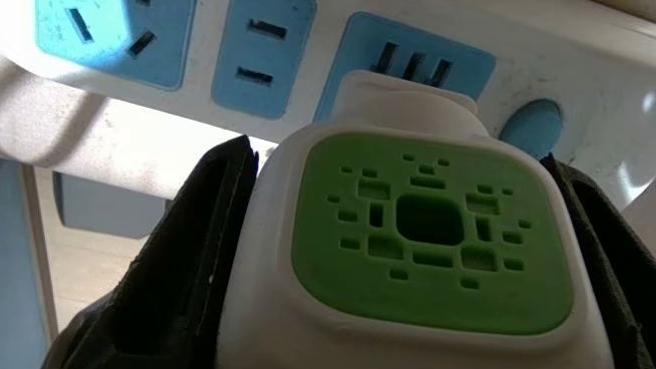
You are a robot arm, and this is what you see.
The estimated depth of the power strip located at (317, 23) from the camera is 15.1 centimeters.
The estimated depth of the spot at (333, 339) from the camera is 7.6 centimeters.
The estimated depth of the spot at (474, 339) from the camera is 7.7 centimeters.
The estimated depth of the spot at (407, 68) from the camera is 15.6 centimeters.
